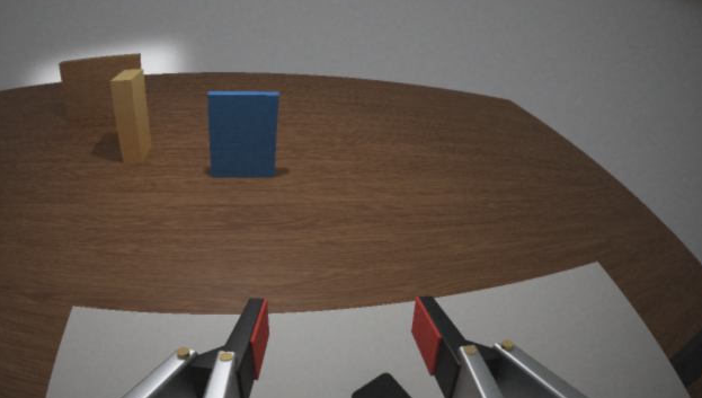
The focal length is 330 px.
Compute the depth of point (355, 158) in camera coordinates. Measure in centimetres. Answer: 260cm
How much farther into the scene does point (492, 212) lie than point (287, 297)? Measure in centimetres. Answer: 87cm
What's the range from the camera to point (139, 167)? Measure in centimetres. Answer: 202cm
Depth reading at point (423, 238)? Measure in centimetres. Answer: 194cm
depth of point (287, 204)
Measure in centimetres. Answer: 198cm
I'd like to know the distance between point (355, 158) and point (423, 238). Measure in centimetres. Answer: 94cm
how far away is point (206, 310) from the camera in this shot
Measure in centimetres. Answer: 128cm
